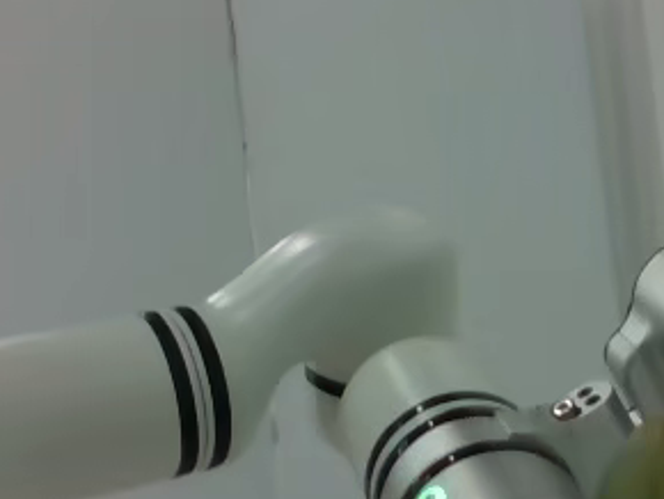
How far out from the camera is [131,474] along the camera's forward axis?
17.88 inches

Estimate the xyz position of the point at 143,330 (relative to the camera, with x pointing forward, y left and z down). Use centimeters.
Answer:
(46.3, 6.2, 2.7)

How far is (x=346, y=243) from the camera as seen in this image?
485 millimetres

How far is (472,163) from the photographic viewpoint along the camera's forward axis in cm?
141.1

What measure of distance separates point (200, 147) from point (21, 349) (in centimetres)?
104.4

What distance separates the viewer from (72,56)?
1.511m

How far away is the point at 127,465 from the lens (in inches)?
17.75

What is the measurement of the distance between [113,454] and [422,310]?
117 mm

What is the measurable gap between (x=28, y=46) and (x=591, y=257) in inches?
24.88

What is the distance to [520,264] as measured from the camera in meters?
1.379

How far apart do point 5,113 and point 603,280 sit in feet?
2.117

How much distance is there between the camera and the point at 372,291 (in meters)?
0.480

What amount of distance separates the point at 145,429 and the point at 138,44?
1106 millimetres

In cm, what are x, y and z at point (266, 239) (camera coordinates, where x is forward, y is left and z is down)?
(144.8, 6.7, -1.0)

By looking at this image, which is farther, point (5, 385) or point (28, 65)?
point (28, 65)

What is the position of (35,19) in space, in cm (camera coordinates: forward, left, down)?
(152.2, 31.0, -24.0)

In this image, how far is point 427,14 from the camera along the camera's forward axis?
4.780 ft

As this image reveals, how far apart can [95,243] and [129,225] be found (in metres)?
0.040

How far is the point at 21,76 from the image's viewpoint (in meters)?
1.508
